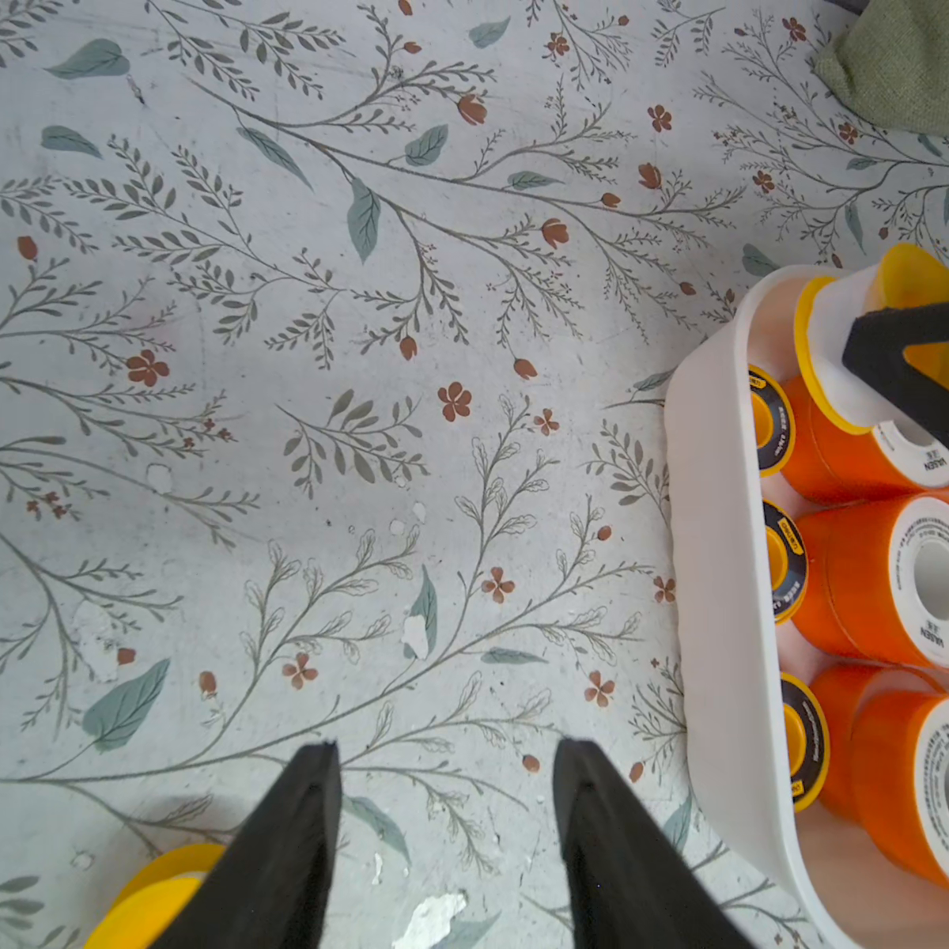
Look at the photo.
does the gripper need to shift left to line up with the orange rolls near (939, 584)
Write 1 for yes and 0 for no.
0
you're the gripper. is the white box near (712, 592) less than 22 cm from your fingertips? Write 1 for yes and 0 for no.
1
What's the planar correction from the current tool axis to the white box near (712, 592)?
right 10.1 cm, then down 5.0 cm
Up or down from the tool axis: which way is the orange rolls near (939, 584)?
down
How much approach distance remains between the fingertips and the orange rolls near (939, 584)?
~12.0 cm
